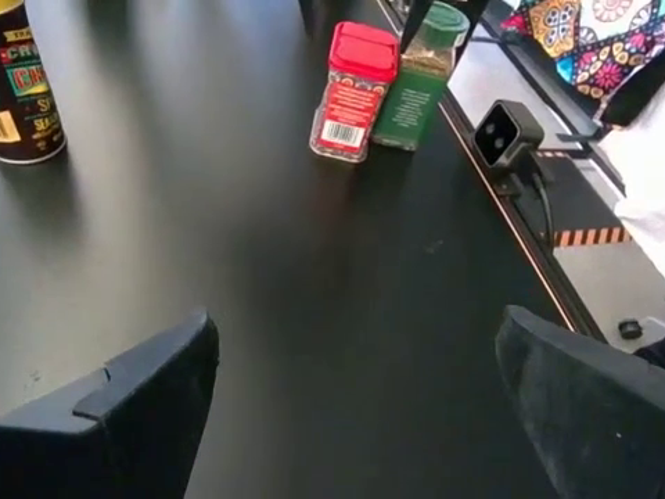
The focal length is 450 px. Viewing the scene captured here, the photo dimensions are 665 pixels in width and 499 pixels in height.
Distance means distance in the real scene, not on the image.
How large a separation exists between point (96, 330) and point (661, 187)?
202.5 cm

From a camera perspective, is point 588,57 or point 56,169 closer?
point 56,169

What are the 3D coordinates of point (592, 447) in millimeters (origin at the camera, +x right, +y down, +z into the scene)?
(44, 33, 76)

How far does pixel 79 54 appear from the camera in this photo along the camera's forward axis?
0.37 m

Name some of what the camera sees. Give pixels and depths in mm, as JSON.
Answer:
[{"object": "red box", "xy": [353, 90], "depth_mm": 313}]

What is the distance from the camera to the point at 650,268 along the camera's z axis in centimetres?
166.8

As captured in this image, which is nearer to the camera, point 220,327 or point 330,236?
point 220,327

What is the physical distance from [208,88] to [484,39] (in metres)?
2.47

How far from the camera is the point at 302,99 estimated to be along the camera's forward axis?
400mm

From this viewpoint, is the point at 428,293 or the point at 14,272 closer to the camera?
the point at 14,272

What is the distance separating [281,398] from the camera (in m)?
0.23

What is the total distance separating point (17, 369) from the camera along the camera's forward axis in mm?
212

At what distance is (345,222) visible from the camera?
321 mm

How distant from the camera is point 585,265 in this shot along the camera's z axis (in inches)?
62.83

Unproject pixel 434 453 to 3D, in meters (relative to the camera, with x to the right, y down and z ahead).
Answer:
(0.053, 0.107, 0.235)

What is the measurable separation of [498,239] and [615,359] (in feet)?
0.93

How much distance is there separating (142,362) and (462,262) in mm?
280

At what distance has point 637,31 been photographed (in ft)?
5.96
